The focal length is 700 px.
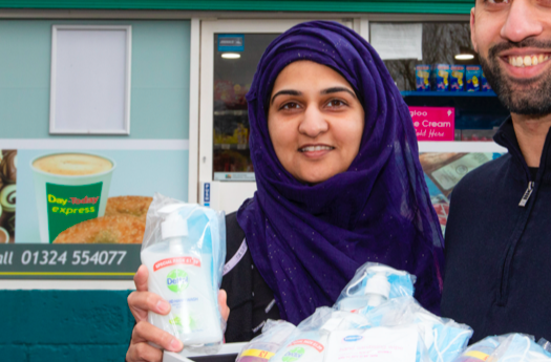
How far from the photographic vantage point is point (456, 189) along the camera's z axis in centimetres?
182

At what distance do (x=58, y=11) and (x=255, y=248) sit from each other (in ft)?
12.1

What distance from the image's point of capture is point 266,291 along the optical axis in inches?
71.2

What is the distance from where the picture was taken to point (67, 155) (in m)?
4.96

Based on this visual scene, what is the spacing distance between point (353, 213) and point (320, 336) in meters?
0.80

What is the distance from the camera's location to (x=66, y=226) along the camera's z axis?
16.2ft

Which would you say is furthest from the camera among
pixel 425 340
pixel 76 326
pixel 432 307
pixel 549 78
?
pixel 76 326

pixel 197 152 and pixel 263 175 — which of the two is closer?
pixel 263 175

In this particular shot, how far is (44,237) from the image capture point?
4.93m

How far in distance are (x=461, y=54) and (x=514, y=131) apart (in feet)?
11.1

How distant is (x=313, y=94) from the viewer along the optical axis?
6.18 feet

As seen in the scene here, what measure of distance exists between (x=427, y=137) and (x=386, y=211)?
3045mm

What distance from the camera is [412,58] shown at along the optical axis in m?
4.82

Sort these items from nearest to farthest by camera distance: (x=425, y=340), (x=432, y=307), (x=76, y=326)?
(x=425, y=340)
(x=432, y=307)
(x=76, y=326)

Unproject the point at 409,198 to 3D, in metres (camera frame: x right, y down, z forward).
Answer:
(0.37, 0.05, 1.90)

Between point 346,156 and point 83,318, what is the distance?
341cm

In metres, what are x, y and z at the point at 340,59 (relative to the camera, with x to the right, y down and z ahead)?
(0.18, -0.33, 1.88)

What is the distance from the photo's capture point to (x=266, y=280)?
1.81 m

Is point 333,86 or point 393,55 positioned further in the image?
point 393,55

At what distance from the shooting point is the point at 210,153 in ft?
16.1

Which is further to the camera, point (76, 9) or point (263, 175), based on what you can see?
point (76, 9)

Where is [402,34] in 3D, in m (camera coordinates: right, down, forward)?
(0.90, -1.04, 4.82)

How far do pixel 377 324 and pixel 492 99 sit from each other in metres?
3.97
